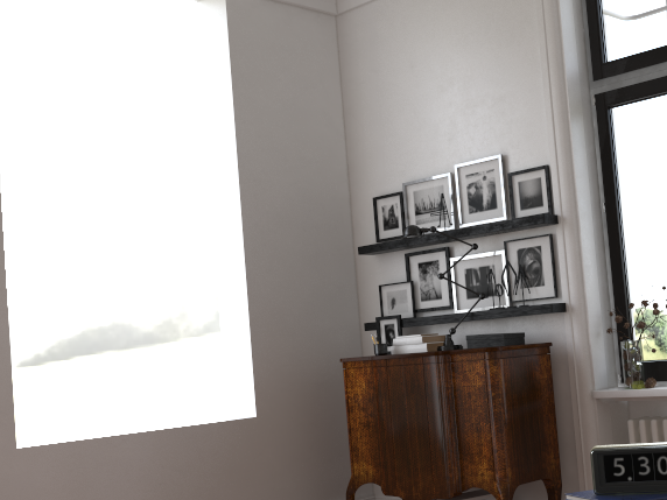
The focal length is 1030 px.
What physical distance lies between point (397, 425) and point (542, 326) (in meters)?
1.07

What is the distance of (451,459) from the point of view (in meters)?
5.82

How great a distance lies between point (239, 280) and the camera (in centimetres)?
665

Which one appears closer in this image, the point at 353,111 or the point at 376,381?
the point at 376,381

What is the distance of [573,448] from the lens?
6.04 meters

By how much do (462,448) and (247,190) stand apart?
2174 mm

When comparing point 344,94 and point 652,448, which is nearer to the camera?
point 652,448

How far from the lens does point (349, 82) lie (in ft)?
24.3

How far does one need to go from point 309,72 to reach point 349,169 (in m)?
0.73

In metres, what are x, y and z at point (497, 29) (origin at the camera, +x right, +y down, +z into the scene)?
(1.02, -1.37, 6.49)

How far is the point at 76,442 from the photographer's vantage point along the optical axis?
18.4 ft

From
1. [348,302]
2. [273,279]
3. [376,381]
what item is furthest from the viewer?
[348,302]

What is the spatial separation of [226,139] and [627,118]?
252 cm

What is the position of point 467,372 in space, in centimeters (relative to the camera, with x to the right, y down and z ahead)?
(76, 69, 581)

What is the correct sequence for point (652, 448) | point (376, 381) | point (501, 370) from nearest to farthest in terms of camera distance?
point (652, 448) → point (501, 370) → point (376, 381)

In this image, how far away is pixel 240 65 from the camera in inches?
268

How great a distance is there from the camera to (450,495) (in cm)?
581

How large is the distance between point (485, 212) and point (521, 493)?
5.76 feet

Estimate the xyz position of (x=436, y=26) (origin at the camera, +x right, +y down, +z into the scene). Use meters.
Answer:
(0.68, -1.47, 6.84)

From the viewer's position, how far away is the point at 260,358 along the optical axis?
661 cm

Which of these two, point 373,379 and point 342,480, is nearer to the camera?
point 373,379

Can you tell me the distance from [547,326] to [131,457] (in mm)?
2560

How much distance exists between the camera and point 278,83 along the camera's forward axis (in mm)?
7027
